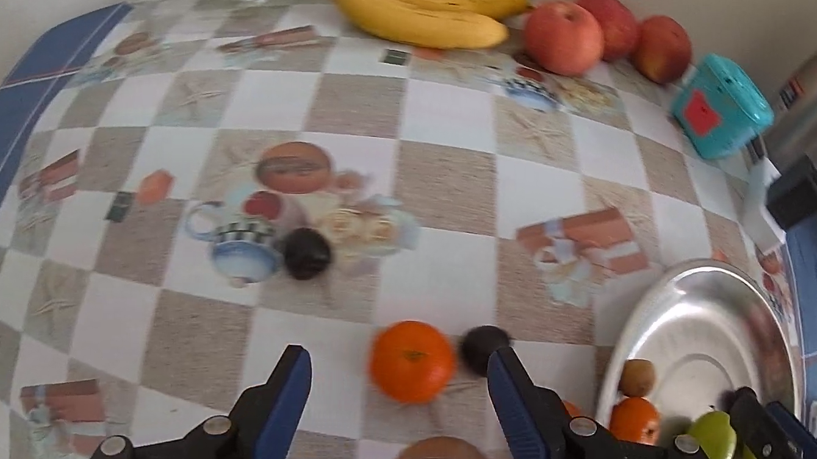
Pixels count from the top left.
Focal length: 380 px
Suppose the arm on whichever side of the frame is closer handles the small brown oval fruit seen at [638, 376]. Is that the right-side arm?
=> Yes
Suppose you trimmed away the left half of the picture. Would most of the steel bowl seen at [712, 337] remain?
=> Yes
